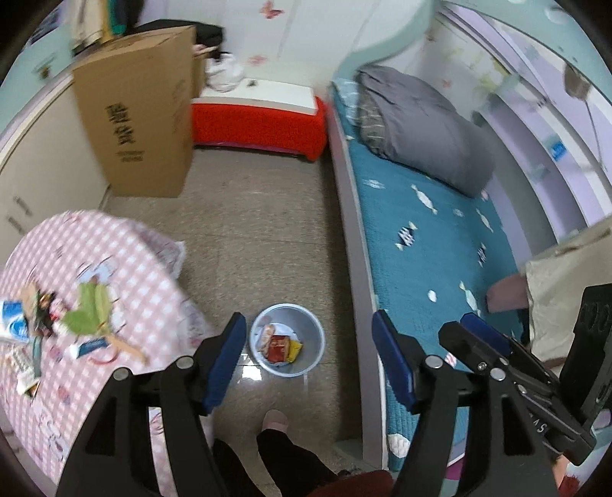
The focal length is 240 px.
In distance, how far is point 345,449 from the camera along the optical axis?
28.92 inches

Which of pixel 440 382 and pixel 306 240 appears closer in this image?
pixel 440 382

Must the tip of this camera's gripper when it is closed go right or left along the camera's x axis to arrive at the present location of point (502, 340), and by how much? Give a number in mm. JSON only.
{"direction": "right", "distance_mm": 170}

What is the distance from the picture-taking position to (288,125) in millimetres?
1163

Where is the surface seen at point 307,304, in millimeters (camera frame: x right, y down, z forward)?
(-1, 225, 1078)

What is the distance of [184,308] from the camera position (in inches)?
11.23

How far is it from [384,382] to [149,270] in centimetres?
66.7

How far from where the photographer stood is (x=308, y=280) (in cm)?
112.9

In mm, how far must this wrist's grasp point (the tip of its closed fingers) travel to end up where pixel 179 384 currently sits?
82

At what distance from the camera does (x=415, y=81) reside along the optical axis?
1.046 metres

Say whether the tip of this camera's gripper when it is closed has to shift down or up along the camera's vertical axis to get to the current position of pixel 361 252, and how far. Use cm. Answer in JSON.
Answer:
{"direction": "up", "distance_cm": 4.7}

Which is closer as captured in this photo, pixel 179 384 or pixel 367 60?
pixel 179 384

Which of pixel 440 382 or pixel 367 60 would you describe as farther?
pixel 367 60

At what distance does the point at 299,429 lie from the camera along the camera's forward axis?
0.822 meters

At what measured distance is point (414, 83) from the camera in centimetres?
103.6

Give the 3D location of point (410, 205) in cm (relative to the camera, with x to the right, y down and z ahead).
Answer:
(44.9, -21.9, 94.1)

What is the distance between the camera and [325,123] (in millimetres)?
1292

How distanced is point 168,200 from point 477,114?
2.282m

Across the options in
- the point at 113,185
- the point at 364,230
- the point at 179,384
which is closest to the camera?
the point at 179,384

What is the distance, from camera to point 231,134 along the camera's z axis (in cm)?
117.4

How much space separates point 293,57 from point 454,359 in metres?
1.729

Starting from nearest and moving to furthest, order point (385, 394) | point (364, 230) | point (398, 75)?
point (385, 394) < point (364, 230) < point (398, 75)

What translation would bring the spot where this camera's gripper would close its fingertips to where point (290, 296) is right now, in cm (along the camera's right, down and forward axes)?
(-7.9, 15.2, 94.3)

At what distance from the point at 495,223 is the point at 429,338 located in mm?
1082

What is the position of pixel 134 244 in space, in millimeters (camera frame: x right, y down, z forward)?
(-266, -17, 290)

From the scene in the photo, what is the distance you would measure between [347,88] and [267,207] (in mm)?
875

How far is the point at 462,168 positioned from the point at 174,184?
4.916 feet
